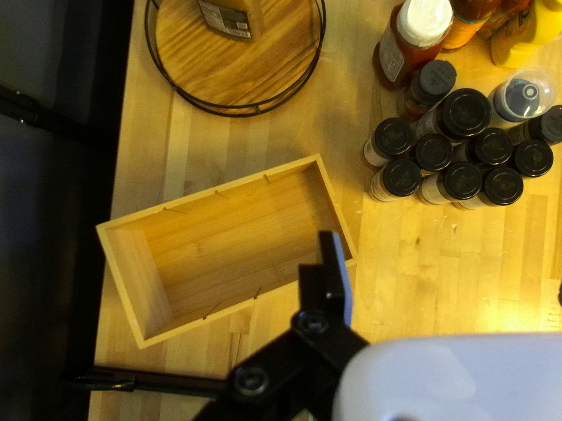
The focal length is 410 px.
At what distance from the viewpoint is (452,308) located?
56.4cm

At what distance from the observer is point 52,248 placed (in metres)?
0.69

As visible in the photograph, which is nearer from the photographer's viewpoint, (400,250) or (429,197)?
(429,197)

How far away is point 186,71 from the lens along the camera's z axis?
56.9cm

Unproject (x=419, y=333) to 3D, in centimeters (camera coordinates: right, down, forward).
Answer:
(19.2, 17.1, 56.3)

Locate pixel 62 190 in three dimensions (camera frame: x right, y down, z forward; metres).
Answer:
(-0.378, -0.035, 0.712)

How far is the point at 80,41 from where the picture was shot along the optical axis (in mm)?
753

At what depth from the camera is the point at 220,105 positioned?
1.832 feet

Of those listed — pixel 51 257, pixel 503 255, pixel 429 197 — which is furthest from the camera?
pixel 51 257

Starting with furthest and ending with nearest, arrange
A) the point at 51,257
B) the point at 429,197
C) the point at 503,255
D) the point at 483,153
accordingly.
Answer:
the point at 51,257 → the point at 503,255 → the point at 429,197 → the point at 483,153

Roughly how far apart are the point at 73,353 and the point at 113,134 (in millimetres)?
427

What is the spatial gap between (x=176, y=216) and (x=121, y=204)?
92 millimetres

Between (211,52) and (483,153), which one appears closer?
(483,153)

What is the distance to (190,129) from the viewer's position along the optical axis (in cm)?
59.1

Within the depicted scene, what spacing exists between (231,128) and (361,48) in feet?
0.71

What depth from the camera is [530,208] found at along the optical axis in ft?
1.86

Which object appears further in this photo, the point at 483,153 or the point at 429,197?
the point at 429,197

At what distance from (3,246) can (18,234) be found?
0.03 m

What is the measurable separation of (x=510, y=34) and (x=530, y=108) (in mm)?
143

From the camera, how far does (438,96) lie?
472 millimetres

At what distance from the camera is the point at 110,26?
0.81 meters

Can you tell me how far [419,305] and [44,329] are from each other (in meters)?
0.60

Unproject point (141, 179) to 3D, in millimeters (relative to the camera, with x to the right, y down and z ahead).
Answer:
(-200, -44, 590)
